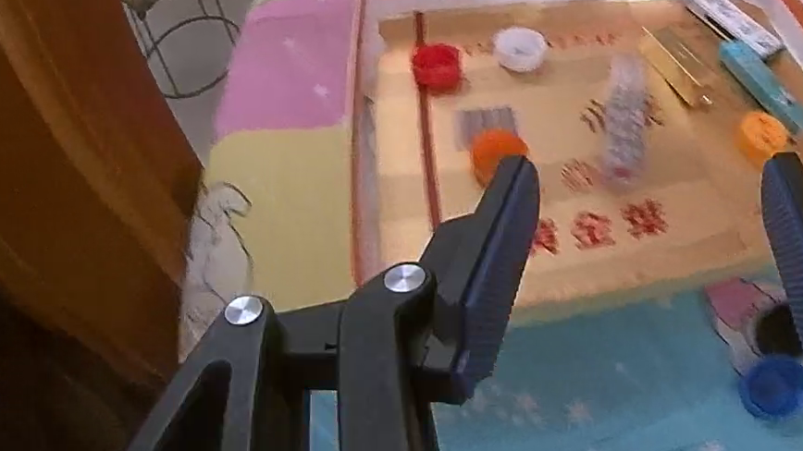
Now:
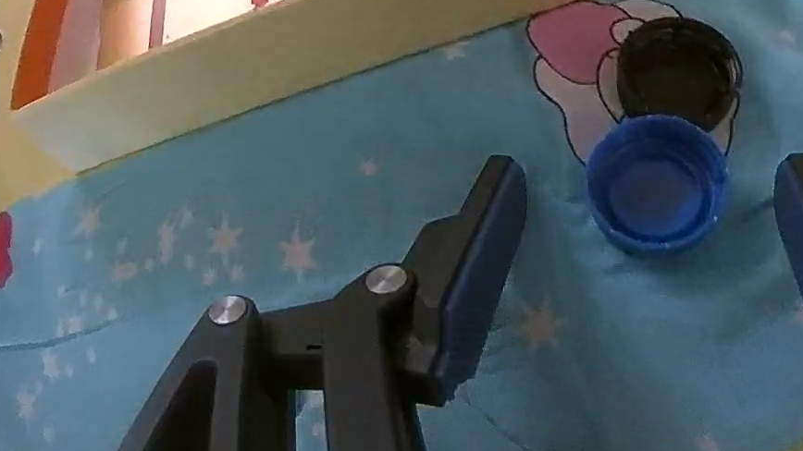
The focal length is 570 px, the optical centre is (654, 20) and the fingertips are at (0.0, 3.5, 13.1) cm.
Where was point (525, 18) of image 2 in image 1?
[705, 289]
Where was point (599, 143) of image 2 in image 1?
[751, 366]
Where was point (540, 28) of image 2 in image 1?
[714, 295]
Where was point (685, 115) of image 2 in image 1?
[790, 354]
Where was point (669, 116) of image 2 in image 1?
[783, 355]
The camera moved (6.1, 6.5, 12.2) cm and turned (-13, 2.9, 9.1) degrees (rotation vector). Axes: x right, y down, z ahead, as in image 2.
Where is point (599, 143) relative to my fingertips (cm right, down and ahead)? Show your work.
In image 1: (751, 366)
Lens distortion: too large to triangulate
Depth ≈ 11.8 cm
Right of the camera = (x − centre x) × depth ÷ focal length = (599 − 654) × 11.8 ÷ 570 = -1.1 cm
Down from the camera = (y − centre y) × depth ÷ focal length = (143 − 20) × 11.8 ÷ 570 = 2.5 cm
From the fingertips = (right, down, depth) − fingertips = (-1.1, 2.5, 11.8) − (0.0, 3.5, 13.1) = (-1.1, -1.0, -1.3) cm
Is that point where the fingertips would close? maybe
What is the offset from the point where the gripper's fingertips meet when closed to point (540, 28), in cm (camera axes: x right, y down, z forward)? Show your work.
In image 1: (714, 295)
Lens distortion: too large to triangulate
Depth ≈ 14.9 cm
Right of the camera = (x − centre x) × depth ÷ focal length = (540 − 654) × 14.9 ÷ 570 = -3.0 cm
Down from the camera = (y − centre y) × depth ÷ focal length = (28 − 20) × 14.9 ÷ 570 = 0.2 cm
From the fingertips = (right, down, depth) − fingertips = (-3.0, 0.2, 14.9) − (0.0, 3.5, 13.1) = (-3.0, -3.3, 1.8) cm
Is that point where the fingertips would close? no
